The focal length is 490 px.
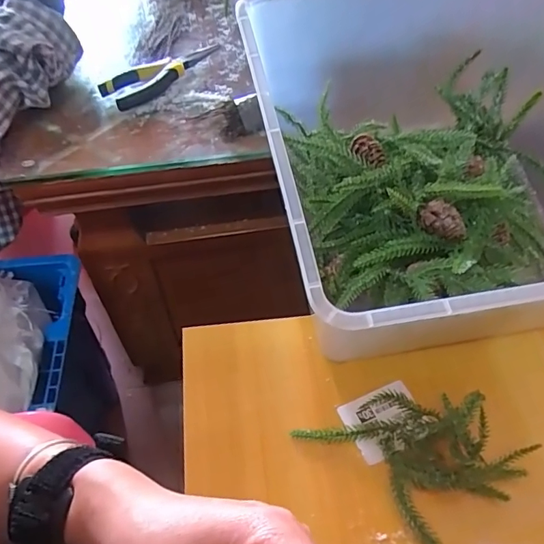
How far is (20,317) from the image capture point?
0.609 meters

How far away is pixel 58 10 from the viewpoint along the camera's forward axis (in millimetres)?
587

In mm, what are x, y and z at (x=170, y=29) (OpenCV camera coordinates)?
(-141, -336, 696)

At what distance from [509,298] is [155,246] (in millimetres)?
467

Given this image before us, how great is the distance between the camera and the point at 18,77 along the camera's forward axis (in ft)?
1.788

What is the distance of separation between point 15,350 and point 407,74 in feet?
1.788

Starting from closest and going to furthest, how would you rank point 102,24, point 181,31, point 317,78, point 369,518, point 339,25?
point 369,518 → point 339,25 → point 317,78 → point 181,31 → point 102,24

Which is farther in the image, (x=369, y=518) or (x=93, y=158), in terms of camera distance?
(x=93, y=158)

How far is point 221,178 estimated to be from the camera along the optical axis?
0.541 metres

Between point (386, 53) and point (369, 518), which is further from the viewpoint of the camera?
point (386, 53)

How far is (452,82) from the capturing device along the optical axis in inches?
19.23

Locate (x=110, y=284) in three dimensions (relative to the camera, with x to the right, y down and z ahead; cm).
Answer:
(-22.7, 1.8, 67.6)

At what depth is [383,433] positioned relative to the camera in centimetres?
34.9

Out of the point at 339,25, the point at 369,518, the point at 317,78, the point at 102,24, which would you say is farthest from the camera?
the point at 102,24

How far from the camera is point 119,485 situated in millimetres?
205

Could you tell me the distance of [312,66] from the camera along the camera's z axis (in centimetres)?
48.1

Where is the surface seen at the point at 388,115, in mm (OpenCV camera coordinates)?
(123, -165, 530)

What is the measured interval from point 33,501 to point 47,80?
51.4cm

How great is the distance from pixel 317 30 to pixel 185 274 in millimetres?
360

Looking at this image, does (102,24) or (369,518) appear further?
(102,24)

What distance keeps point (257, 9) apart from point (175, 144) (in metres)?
0.173

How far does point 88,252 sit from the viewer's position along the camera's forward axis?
0.622m

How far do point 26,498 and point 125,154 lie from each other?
0.383 metres
